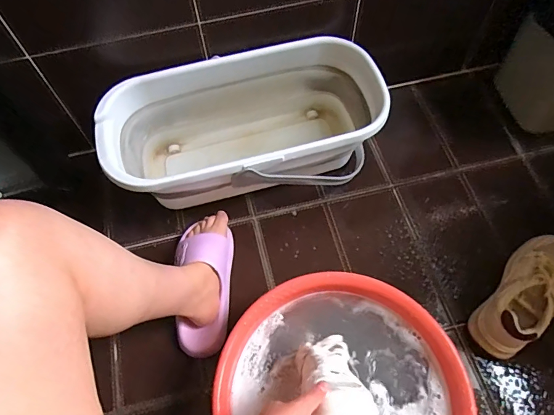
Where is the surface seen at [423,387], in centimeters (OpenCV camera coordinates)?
(21.7, 26.9, 60.6)

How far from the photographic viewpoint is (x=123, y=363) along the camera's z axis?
0.714m

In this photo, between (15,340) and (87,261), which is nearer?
(15,340)

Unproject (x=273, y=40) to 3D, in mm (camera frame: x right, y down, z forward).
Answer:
(-8, -335, 805)

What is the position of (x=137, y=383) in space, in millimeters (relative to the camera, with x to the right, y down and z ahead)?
(-253, 318, 716)

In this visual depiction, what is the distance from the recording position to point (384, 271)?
780 mm

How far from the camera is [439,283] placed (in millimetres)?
769

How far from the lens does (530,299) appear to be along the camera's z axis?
0.681m

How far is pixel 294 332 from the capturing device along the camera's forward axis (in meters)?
0.656

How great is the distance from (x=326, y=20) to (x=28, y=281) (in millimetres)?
771

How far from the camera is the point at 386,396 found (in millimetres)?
604

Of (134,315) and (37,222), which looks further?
(134,315)

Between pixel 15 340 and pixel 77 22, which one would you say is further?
pixel 77 22

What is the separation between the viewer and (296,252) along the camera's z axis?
80.2 centimetres

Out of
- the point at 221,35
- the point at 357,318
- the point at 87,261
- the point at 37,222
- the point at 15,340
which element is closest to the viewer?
the point at 15,340

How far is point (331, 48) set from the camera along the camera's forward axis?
782mm

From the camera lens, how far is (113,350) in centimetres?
69.8

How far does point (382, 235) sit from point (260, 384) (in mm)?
380

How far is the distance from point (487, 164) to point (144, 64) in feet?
2.656

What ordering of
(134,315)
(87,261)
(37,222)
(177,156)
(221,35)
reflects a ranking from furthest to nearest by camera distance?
(177,156)
(221,35)
(134,315)
(87,261)
(37,222)

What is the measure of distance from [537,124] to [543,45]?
163 millimetres

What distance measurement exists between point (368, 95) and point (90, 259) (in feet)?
1.892

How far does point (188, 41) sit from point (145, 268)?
21.12 inches
